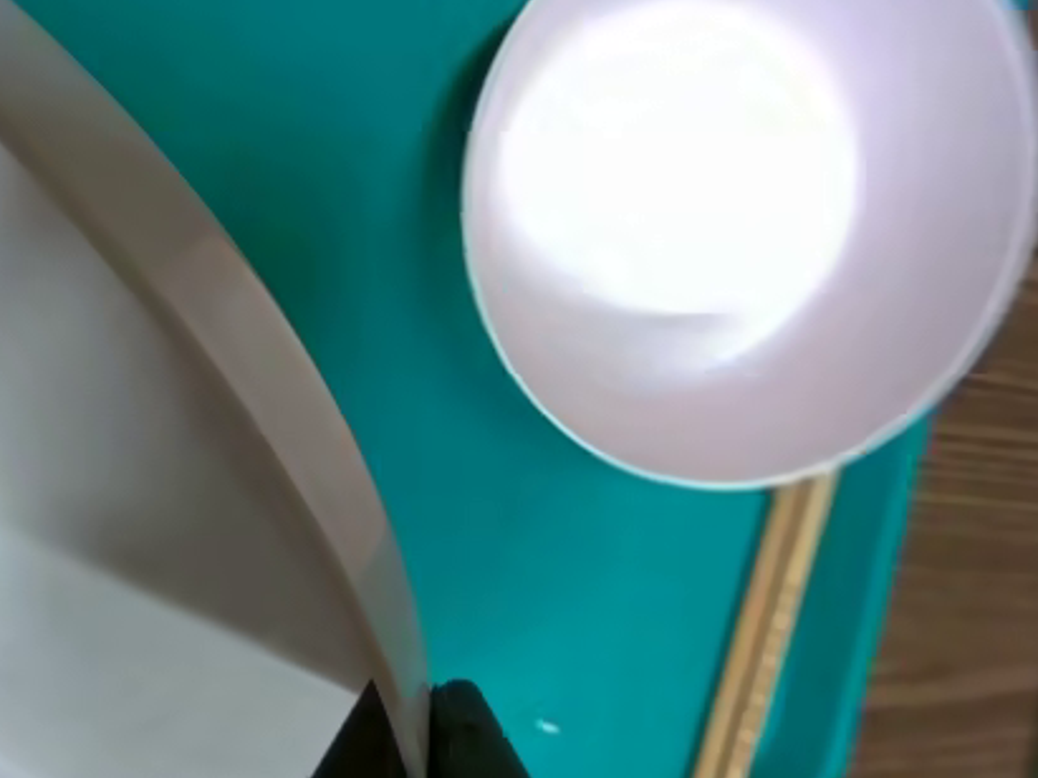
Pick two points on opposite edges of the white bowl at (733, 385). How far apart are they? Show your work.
Actual size ≈ 12.1 cm
Opposite edges: (465, 228), (1036, 228)
Size in the image = 1036 - 465 = 571 px
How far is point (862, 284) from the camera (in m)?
0.202
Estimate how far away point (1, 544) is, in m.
0.119
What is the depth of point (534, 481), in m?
0.225
